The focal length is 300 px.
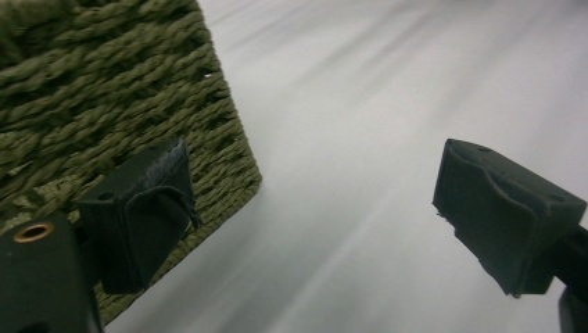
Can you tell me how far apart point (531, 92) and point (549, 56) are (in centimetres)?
5.4

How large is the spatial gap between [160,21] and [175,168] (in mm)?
50

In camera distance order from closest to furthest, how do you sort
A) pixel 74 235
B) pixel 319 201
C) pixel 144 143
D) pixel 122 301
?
1. pixel 74 235
2. pixel 144 143
3. pixel 122 301
4. pixel 319 201

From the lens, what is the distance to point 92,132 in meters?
0.10

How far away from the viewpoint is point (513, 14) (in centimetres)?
28.6

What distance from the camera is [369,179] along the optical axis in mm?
178

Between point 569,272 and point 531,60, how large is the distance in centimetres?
24.3

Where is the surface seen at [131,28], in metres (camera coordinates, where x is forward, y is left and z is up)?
(0.093, 0.051, 0.043)

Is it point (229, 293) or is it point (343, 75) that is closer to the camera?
point (229, 293)

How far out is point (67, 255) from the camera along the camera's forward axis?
0.186 ft

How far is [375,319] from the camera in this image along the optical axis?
5.02 inches

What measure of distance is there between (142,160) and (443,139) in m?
0.18

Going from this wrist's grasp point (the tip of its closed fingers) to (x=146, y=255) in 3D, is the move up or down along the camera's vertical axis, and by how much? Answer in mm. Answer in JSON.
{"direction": "down", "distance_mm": 20}

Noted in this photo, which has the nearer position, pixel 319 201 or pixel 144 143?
pixel 144 143

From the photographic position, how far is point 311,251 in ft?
0.50

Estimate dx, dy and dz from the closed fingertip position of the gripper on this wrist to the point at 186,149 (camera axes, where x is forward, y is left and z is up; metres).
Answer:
(-0.018, 0.043, 0.007)

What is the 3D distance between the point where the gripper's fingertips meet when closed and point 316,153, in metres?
0.09

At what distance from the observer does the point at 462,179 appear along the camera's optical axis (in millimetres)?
84

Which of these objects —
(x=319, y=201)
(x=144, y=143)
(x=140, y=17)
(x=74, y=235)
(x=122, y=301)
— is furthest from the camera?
(x=319, y=201)

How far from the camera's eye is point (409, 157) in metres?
0.19

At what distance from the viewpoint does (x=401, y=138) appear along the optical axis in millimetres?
198

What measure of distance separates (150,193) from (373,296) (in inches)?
4.17

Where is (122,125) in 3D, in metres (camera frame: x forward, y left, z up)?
(0.105, 0.060, 0.015)

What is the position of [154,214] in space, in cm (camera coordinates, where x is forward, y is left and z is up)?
(7.6, 3.5, -1.2)

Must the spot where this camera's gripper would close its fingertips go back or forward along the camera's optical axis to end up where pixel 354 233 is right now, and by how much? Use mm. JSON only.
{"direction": "forward", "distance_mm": 44}

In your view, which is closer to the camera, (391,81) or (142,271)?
(142,271)

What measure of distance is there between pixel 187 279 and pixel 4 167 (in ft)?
0.29
